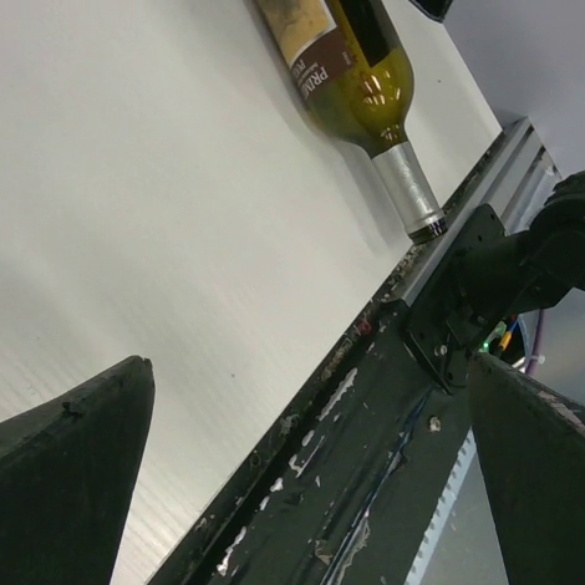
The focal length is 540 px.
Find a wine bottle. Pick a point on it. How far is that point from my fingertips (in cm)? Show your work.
Where the fingertips would meet: pixel (308, 368), depth ≈ 14.9 cm
Wine bottle: pixel (335, 34), depth ≈ 33.8 cm
Ahead = object depth - fingertip depth = 33.8 - 14.9 = 18.9 cm
Right of the fingertips ≈ 1.4 cm
Down from the fingertips ≈ -18.7 cm
Total distance = √(ahead² + right² + down²) = √(18.9² + 1.4² + (-18.7)²) = 26.6 cm
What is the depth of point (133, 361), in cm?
13.7
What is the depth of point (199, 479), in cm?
26.5
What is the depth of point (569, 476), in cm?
9.0
